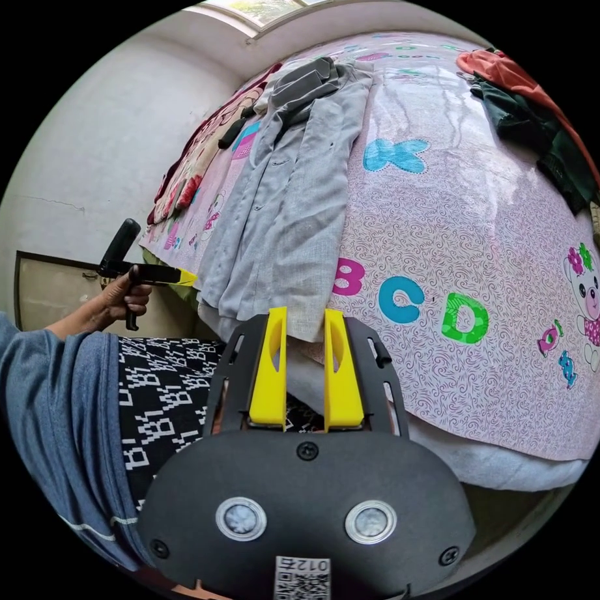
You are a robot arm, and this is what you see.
Checking: how far is point (262, 218) from my camera right now (inches)? Just the number.
11.4

What depth does the camera see point (238, 172) at (inches)? Just the number.
17.1

Can you see whether point (453, 313) or point (428, 251) is farther from the camera?
point (428, 251)

From the camera's point of view, is point (442, 241) or point (350, 218) farther away?
point (350, 218)

Please tell me the depth of point (355, 271) as seen from the camera. [inches] Just the number.
8.2

